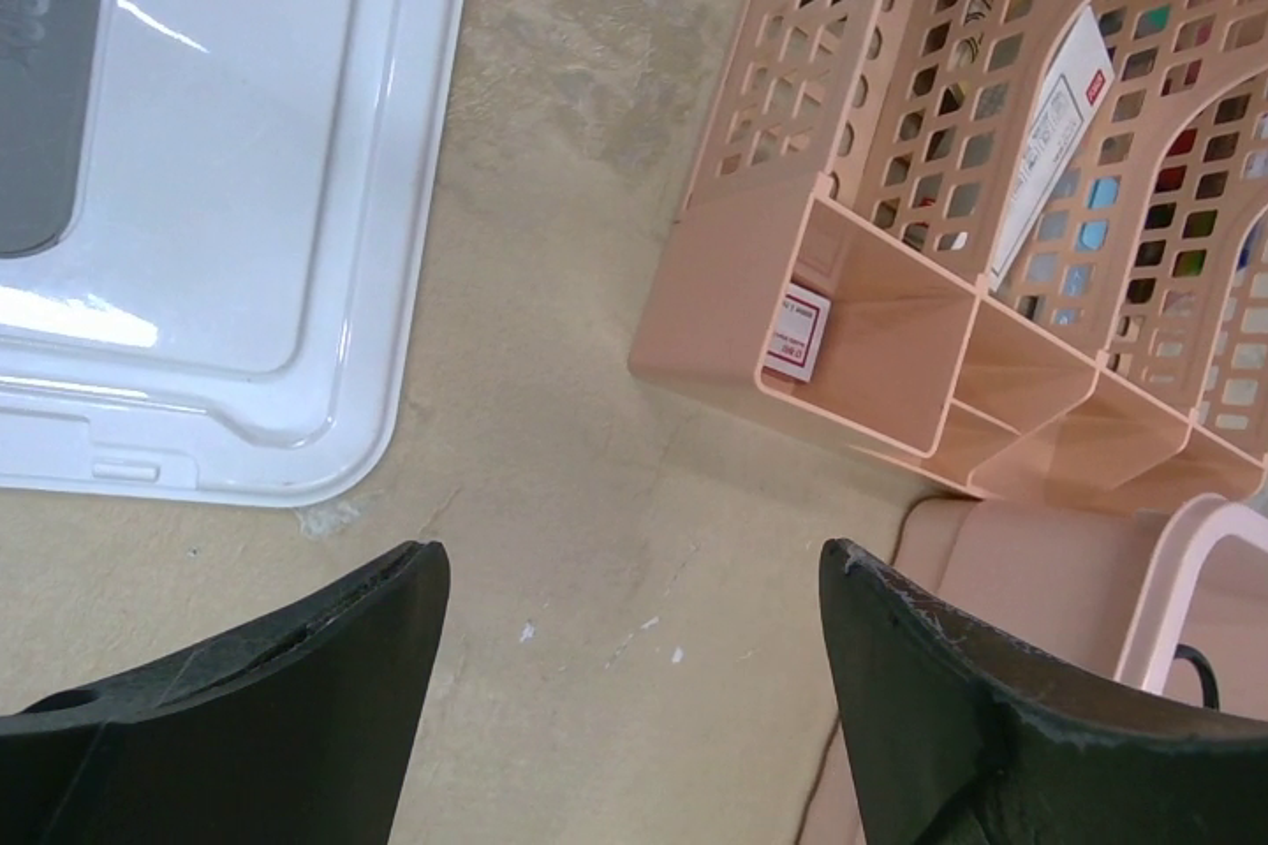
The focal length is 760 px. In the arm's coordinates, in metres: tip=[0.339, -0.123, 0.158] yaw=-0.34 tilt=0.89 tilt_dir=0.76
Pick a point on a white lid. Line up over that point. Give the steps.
White lid: at (162, 360)
Going straight down, the gripper lands at: (451, 474)
Error right in the picture ≈ -0.085 m
Error up in the picture ≈ 0.040 m
Picture right, in the arm's axes = (cos(yaw), sin(yaw)) = (cos(-0.34), sin(-0.34)) = (0.943, -0.333)
Picture up, in the arm's axes = (-sin(yaw), cos(yaw)) = (0.333, 0.943)
Move = error right × picture right + error up × picture up = -0.085 × (0.943, -0.333) + 0.040 × (0.333, 0.943) = (-0.067, 0.066) m
Target = tip + move = (0.339, -0.123) + (-0.067, 0.066) = (0.272, -0.057) m
Distance to move = √((-0.067)² + 0.066²) = 0.094 m
Lined up already (within 0.02 m)? 0.094 ≥ 0.02, so no
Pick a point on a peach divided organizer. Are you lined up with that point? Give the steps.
Peach divided organizer: at (1066, 377)
Going straight down, the gripper lands at: (451, 474)
Error right in the picture ≈ 0.233 m
Error up in the picture ≈ 0.038 m
Picture right, in the arm's axes = (cos(yaw), sin(yaw)) = (cos(-0.34), sin(-0.34)) = (0.943, -0.333)
Picture up, in the arm's axes = (-sin(yaw), cos(yaw)) = (0.333, 0.943)
Move = error right × picture right + error up × picture up = 0.233 × (0.943, -0.333) + 0.038 × (0.333, 0.943) = (0.232, -0.042) m
Target = tip + move = (0.339, -0.123) + (0.232, -0.042) = (0.571, -0.165) m
Distance to move = √(0.232² + (-0.042)²) = 0.236 m
Lined up (within 0.02 m)? 0.236 ≥ 0.02, so no
